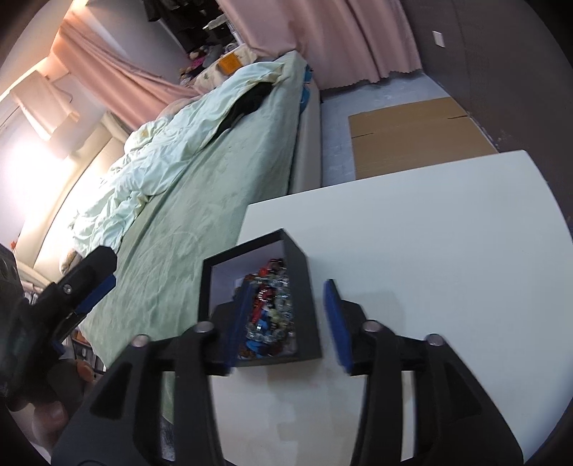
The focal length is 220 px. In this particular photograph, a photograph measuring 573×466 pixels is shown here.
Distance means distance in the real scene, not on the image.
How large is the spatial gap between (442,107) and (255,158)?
1.121 m

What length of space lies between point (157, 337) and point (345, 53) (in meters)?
1.681

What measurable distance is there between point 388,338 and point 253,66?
0.873m

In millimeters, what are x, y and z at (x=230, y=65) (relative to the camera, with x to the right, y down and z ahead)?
(-360, -1043, 1073)

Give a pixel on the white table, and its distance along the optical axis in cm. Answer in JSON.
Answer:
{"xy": [430, 251], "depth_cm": 18.0}

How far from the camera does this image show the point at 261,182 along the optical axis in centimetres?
43.0

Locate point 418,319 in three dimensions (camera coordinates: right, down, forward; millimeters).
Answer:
(114, 78, 156)

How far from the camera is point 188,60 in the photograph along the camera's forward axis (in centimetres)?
176.3

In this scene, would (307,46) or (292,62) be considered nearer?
(292,62)

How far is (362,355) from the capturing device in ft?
0.209

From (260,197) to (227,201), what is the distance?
2.52 inches

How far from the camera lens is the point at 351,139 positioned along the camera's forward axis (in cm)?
104.3

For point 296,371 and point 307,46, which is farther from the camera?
point 307,46

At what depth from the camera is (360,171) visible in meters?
0.899

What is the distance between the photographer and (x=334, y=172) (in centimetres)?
97.1

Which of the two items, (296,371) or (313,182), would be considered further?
(313,182)

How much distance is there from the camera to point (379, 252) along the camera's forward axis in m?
0.210

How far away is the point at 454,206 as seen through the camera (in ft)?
0.609
